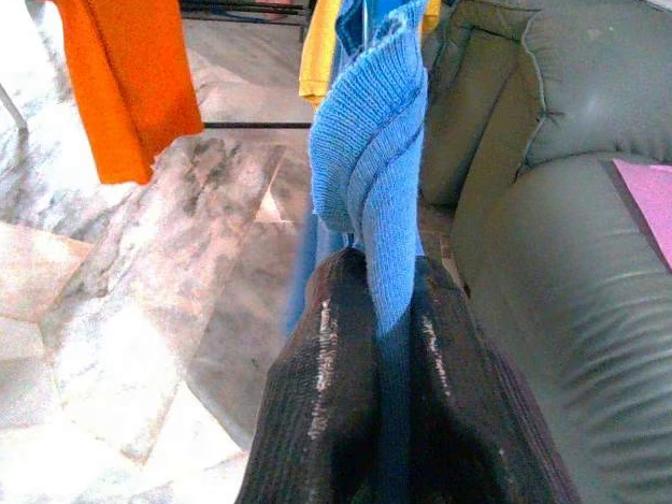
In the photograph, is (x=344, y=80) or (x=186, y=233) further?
(x=186, y=233)

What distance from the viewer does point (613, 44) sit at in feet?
1.996

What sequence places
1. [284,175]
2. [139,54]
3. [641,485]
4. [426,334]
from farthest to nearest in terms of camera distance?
[284,175]
[139,54]
[641,485]
[426,334]

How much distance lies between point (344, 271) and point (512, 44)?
0.795 metres

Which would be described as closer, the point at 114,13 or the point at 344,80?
the point at 344,80

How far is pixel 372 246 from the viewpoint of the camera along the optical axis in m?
0.070

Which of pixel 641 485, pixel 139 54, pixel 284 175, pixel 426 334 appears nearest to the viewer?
pixel 426 334

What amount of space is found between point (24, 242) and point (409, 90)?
107.3cm

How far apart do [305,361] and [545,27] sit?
763 mm

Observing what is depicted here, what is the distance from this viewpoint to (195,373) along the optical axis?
2.594 feet

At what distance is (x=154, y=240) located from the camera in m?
0.957

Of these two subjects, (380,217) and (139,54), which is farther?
(139,54)

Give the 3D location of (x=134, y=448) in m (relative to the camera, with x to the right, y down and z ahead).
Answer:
(-0.329, 0.322, 0.714)

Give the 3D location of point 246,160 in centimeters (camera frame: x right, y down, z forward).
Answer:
(-23.8, -24.3, 115.9)

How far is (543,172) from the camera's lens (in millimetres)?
640

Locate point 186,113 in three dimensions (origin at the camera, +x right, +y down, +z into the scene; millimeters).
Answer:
(-268, -249, 778)

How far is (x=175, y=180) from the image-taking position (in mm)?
1080

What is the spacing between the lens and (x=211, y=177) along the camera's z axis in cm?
110.2

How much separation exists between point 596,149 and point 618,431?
378mm

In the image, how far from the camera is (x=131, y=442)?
0.720 m

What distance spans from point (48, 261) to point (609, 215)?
3.293 ft

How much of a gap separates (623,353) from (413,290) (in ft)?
1.818

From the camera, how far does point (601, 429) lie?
1.759 ft
